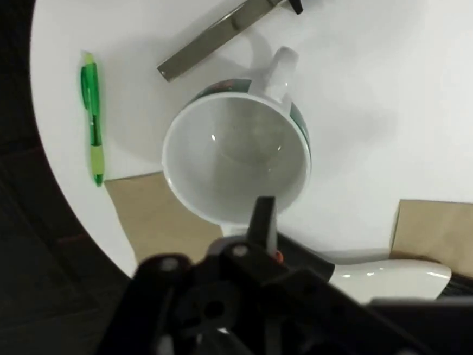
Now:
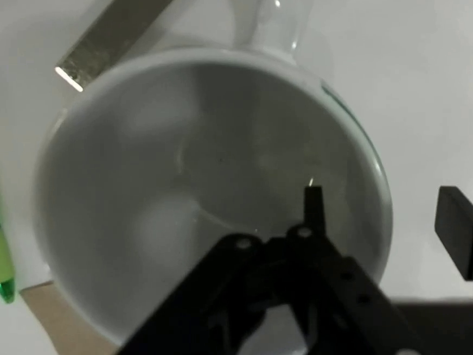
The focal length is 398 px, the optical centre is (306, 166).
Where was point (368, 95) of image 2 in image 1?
[317, 105]
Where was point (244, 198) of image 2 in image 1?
[243, 149]
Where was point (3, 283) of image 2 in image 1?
[98, 175]
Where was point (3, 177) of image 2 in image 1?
[108, 116]
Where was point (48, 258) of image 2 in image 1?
[166, 165]
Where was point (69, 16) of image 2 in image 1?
[164, 38]
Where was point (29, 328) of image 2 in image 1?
[104, 203]
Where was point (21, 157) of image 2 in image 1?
[121, 107]
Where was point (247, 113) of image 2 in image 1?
[252, 106]
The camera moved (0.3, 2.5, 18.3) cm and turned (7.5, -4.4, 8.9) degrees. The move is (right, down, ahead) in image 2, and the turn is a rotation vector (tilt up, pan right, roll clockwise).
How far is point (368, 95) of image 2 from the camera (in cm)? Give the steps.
In image 1: (317, 105)
Lens distortion: small
Corrected for the turn = (317, 105) rotated by (-7.5, 4.4, -8.9) degrees = (342, 154)
Shift in y = 154 - 95 = 59 px
Pixels from centre = 154 - 166 = -12 px
Depth = (focal length * move down - pixels from centre * move ahead) / shift = (398 * 2.5 - (-12) * 18.3) / 59 = (995 - (-219.6)) / 59 = 1214.6 / 59 = 20.6 cm
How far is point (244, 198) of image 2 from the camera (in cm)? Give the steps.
In image 1: (243, 149)
Lens distortion: small
Corrected for the turn = (243, 149) rotated by (-7.5, 4.4, -8.9) degrees = (276, 208)
Shift in x = 276 - 244 = 32 px
Pixels from centre = 276 - 306 = -30 px
Depth = (focal length * move right - pixels from centre * move ahead) / shift = (398 * 0.3 - (-30) * 18.3) / 32 = (119.4 - (-549)) / 32 = 668.4 / 32 = 20.9 cm
